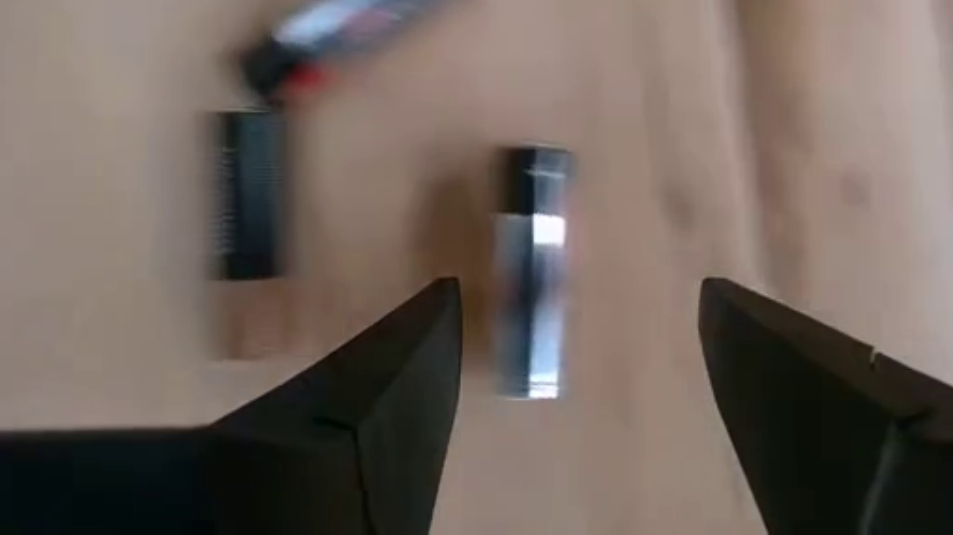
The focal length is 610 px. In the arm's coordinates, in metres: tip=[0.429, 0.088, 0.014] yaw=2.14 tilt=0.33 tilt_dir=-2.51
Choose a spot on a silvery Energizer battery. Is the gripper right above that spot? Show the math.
Silvery Energizer battery: pixel (536, 167)
Where the gripper would land: (590, 291)
Offset right in the picture ≈ -0.011 m
Offset up in the picture ≈ 0.025 m
Picture right, in the arm's axes = (cos(yaw), sin(yaw)) = (cos(2.14), sin(2.14)) = (-0.539, 0.842)
Picture up, in the arm's axes = (-sin(yaw), cos(yaw)) = (-0.842, -0.539)
Move = offset right * picture right + offset up * picture up = -0.011 * (-0.539, 0.842) + 0.025 * (-0.842, -0.539) = (-0.015, -0.023) m
New position = tip + move = (0.429, 0.088) + (-0.015, -0.023) = (0.414, 0.065) m
Distance to move = sqrt((-0.015)^2 + (-0.023)^2) = 0.027 m
Lined up (within 0.02 m)? 0.027 >= 0.02, so no
